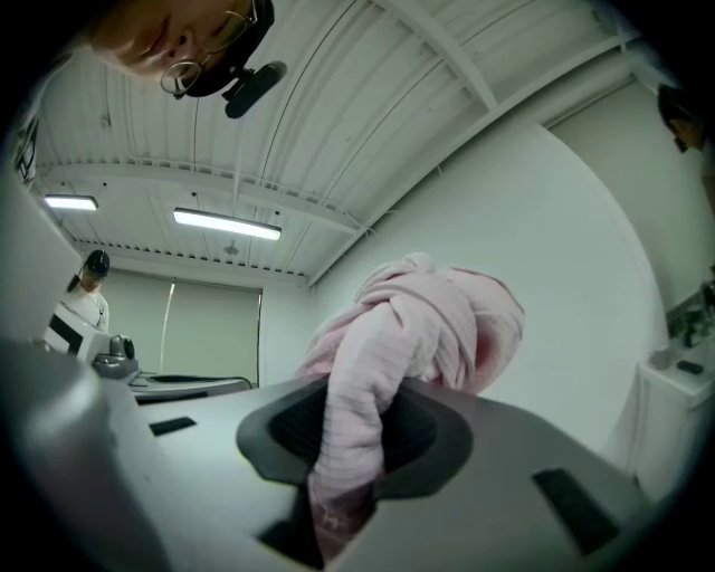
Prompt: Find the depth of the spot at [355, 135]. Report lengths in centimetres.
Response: approx. 108.6 cm

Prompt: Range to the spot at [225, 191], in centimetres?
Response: approx. 117.1 cm

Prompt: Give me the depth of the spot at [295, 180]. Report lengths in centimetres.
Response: approx. 140.4 cm

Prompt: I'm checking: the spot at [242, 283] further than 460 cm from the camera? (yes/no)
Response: no

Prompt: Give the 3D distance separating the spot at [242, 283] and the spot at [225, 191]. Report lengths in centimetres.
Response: approx. 181.4 cm

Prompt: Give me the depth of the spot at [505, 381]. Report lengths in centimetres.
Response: approx. 73.6 cm

